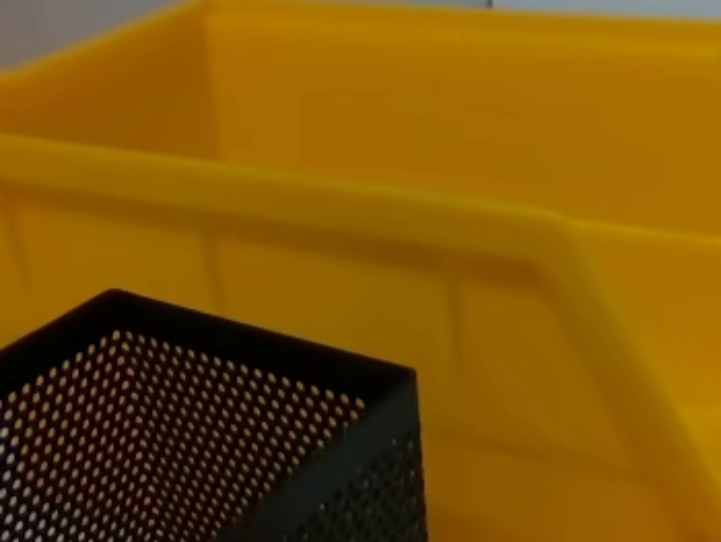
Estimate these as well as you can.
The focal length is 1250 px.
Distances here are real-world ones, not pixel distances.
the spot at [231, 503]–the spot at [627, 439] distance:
0.081 m
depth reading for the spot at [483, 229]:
0.242 m
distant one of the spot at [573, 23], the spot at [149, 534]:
the spot at [573, 23]
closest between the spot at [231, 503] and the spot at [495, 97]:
the spot at [231, 503]
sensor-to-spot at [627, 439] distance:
0.254 m
